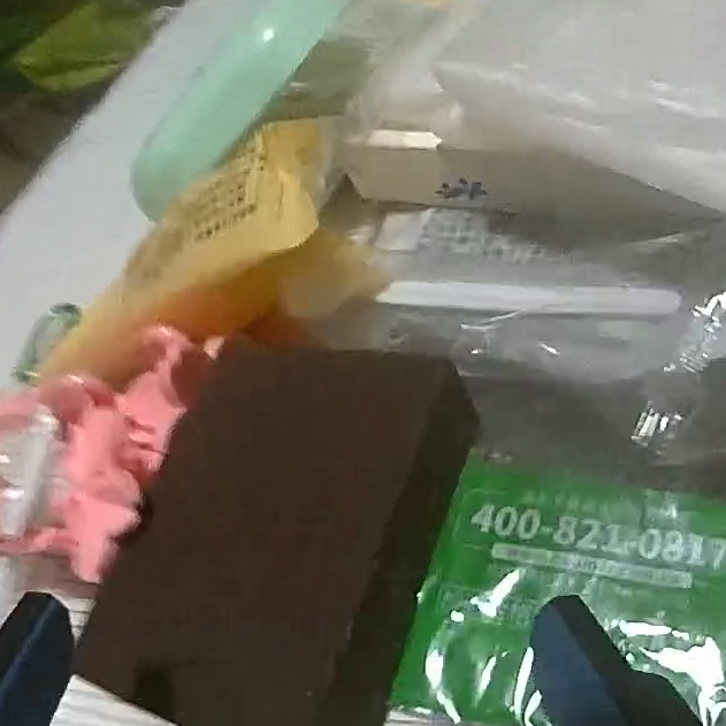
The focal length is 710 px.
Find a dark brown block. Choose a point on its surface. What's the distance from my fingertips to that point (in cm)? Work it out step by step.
Where the fingertips would meet: at (305, 599), depth ≈ 12.9 cm
Dark brown block: at (295, 550), depth ≈ 14.6 cm
Ahead = object depth - fingertip depth = 14.6 - 12.9 = 1.7 cm
Right of the fingertips ≈ -0.2 cm
Down from the fingertips ≈ -0.6 cm
Total distance = √(ahead² + right² + down²) = √(1.7² + (-0.2)² + (-0.6)²) = 1.8 cm
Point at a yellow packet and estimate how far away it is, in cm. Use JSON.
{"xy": [243, 205], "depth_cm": 17.4}
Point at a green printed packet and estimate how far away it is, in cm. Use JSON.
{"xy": [720, 585], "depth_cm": 13.0}
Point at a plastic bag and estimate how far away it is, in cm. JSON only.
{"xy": [663, 101], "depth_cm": 14.9}
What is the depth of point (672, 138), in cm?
14.7
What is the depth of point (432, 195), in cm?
22.7
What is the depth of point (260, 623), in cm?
14.0
